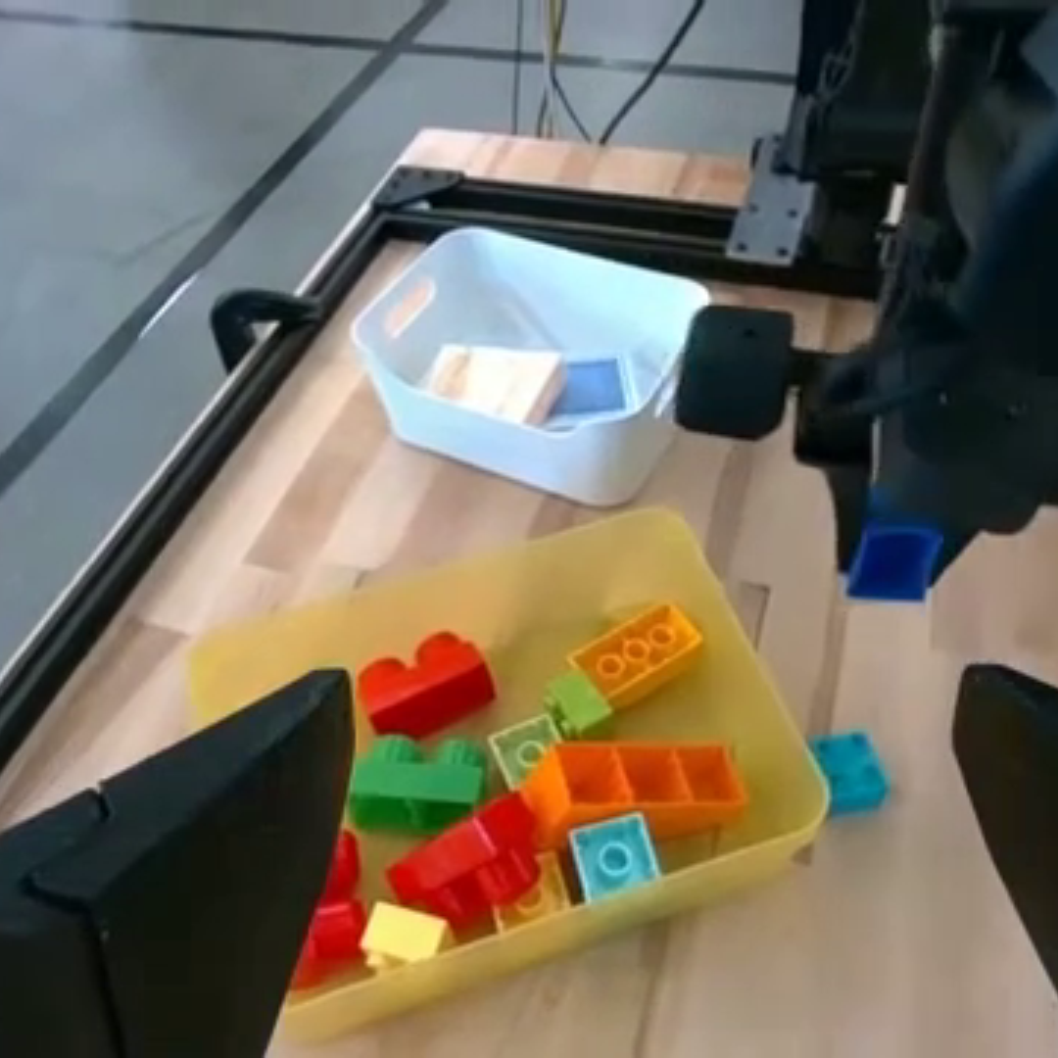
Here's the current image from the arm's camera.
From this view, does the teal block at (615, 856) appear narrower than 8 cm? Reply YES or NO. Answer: YES
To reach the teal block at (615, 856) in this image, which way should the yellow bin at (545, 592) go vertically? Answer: down
